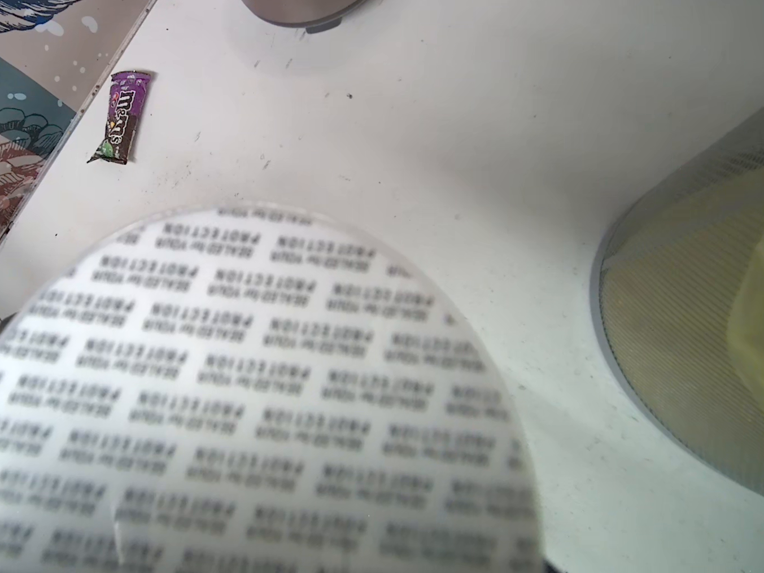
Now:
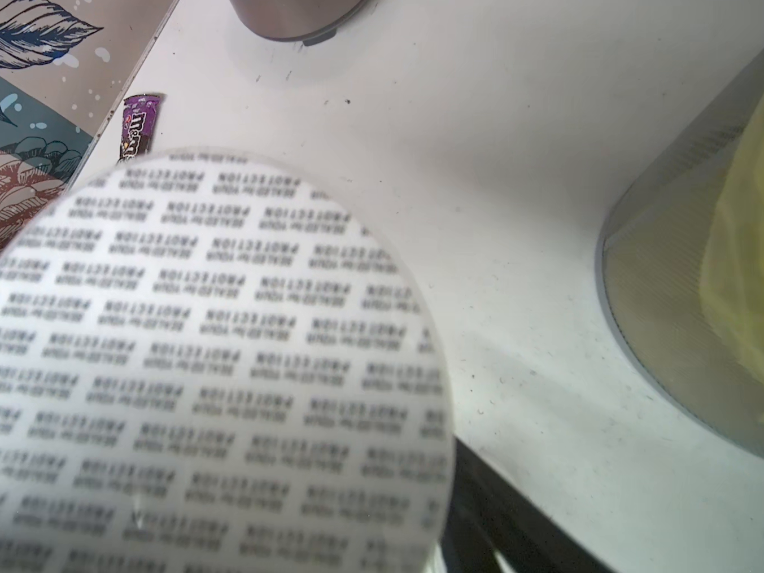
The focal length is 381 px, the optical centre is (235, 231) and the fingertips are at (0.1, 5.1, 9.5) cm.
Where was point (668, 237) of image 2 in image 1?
[680, 266]
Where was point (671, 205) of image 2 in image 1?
[686, 233]
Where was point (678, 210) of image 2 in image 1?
[695, 241]
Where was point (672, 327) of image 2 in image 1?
[666, 354]
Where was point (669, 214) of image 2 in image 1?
[684, 243]
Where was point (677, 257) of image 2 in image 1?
[685, 287]
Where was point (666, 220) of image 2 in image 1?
[678, 248]
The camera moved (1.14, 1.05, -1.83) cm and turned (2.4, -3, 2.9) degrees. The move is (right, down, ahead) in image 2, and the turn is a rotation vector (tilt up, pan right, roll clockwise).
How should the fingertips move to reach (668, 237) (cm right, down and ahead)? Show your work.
In image 1: (680, 266)
Lens distortion: small
Corrected for the turn = (680, 266) rotated by (-2.4, 3, -2.9) degrees = (734, 260)
Shift in x = 734 - 668 = 66 px
Pixels from centre = 734 - 235 = 499 px
Depth = (focal length * move right - pixels from centre * move ahead) / shift = (381 * 1.14 - 499 * (-1.83)) / 66 = (434.34 - (-913.17)) / 66 = 1347.51 / 66 = 20.4 cm
Right of the camera = (x - centre x) * depth / focal length = (668 - 235) * 20.4 / 381 = 23.2 cm
Down from the camera = (y - centre y) * depth / focal length = (237 - 231) * 20.4 / 381 = 0.3 cm
Offset = (right, down, depth) - fingertips = (23.2, 0.3, 20.4) - (0.1, 5.1, 9.5) = (23.1, -4.8, 10.9) cm
Would closing now pinch that exact spot? no
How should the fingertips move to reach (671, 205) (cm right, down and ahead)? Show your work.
In image 1: (686, 233)
Lens distortion: small
Corrected for the turn = (686, 233) rotated by (-2.4, 3, -2.9) degrees = (737, 225)
Shift in x = 737 - 671 = 66 px
Pixels from centre = 737 - 235 = 502 px
Depth = (focal length * move right - pixels from centre * move ahead) / shift = (381 * 1.14 - 502 * (-1.83)) / 66 = (434.34 - (-918.66)) / 66 = 1353 / 66 = 20.5 cm
Right of the camera: about 23.6 cm
Down from the camera: about -1.3 cm
Offset = (right, down, depth) - fingertips = (23.6, -1.3, 20.5) - (0.1, 5.1, 9.5) = (23.5, -6.4, 11.0) cm
Would closing now pinch that exact spot? no
